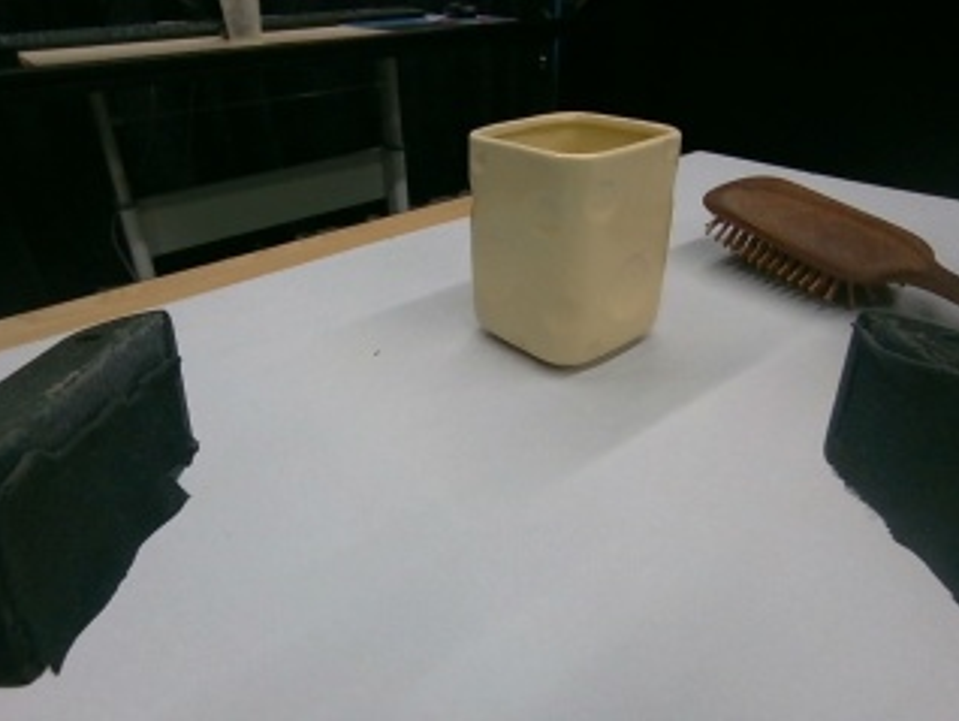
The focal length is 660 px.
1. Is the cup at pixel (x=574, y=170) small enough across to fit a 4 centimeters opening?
no
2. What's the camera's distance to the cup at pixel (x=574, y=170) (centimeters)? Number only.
27.9
